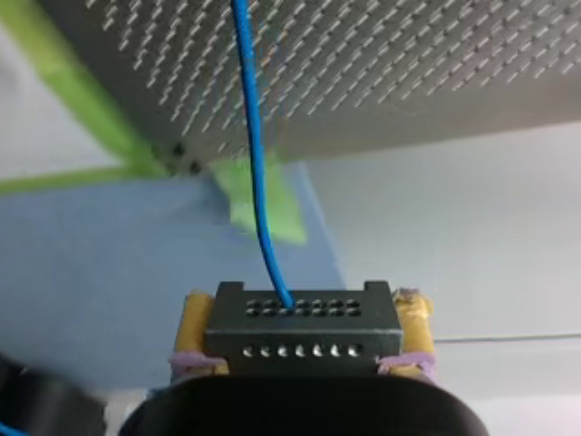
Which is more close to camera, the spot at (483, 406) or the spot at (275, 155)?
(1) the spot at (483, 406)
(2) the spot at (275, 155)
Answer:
2
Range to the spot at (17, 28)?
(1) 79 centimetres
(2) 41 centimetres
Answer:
2
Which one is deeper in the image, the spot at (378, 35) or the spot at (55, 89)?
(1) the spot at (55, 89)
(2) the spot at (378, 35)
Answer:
1
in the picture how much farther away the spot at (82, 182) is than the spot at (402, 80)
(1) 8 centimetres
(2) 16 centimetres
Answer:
2
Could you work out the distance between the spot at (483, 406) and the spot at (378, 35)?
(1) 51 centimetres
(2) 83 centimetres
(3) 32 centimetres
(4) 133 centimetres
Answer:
2
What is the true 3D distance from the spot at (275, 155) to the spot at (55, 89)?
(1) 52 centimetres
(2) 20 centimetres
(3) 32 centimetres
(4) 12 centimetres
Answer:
2
